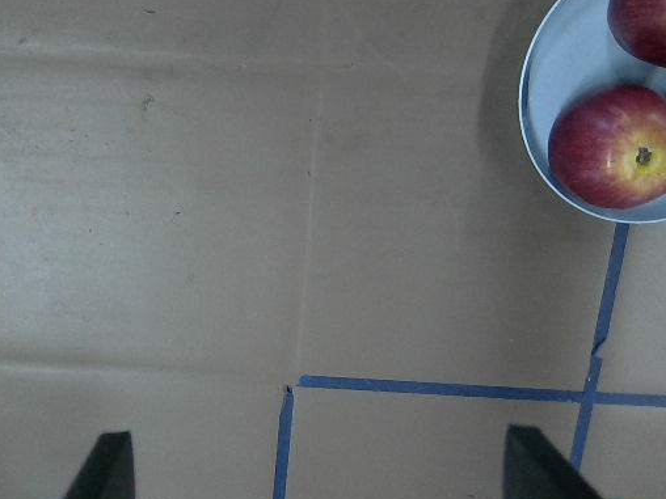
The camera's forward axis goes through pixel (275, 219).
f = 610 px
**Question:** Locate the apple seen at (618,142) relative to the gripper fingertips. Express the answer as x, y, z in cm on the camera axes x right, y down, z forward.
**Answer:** [19.6, -10.7, 20.4]

